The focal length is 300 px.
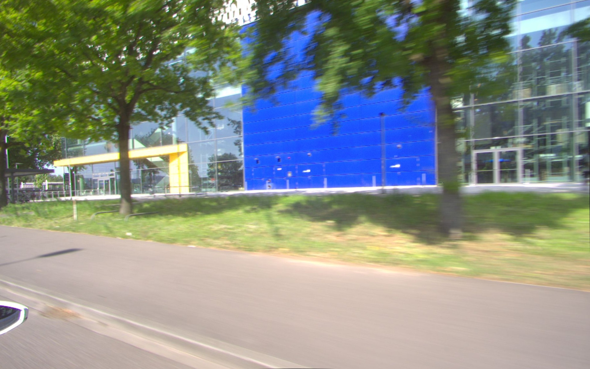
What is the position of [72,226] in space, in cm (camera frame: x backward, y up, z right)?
(-1032, -121, -761)

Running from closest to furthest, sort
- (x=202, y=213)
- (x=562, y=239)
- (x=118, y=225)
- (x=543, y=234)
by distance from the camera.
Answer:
(x=562, y=239), (x=543, y=234), (x=118, y=225), (x=202, y=213)

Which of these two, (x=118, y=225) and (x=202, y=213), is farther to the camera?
(x=202, y=213)

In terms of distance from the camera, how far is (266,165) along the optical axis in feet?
91.5

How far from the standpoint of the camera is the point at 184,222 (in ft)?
33.1

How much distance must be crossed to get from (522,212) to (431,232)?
357 centimetres

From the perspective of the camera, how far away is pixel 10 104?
12688mm

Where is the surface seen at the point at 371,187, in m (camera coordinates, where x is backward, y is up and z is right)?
(-23.54, 0.23, 5.98)

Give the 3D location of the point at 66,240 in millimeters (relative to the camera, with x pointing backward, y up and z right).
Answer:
(-8162, -1303, -6201)

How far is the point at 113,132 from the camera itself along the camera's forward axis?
11887 mm

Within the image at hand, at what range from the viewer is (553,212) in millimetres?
8065

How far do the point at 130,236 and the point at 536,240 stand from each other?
9776 mm

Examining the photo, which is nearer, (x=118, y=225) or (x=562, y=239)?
(x=562, y=239)

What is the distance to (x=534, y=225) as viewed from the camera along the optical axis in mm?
7235

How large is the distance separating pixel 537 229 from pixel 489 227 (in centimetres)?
95

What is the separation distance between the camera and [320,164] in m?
25.4

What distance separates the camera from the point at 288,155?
26.8m

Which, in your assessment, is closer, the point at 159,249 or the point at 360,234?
the point at 159,249

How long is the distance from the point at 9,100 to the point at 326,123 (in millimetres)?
12016

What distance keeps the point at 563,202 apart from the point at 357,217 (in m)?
6.04

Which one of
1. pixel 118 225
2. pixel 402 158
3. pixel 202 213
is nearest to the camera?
pixel 118 225

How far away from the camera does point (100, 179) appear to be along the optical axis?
4153 cm

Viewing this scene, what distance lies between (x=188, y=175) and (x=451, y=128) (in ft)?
98.3
